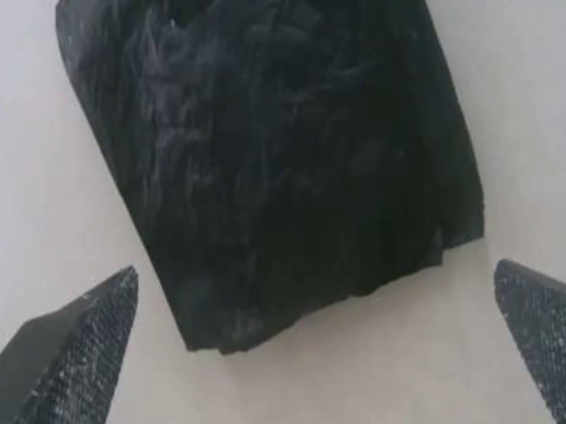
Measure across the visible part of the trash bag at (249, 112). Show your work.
Actual size ≈ 31.2 cm
Edge pixels: (111, 173), (434, 32)
Size in pixels = √((434 − 111)² + (173 − 32)²) = 352 px
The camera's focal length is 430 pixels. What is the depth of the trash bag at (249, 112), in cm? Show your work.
Depth = focal length × actual size ÷ size in pixels = 430 × 31.2 ÷ 352 = 38.1 cm
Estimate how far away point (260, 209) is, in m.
0.392
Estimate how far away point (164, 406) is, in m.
0.617
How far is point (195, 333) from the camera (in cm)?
47.8
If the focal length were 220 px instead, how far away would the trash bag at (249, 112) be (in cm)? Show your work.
Depth = focal length × actual size ÷ size in pixels = 220 × 31.2 ÷ 352 = 19.5 cm
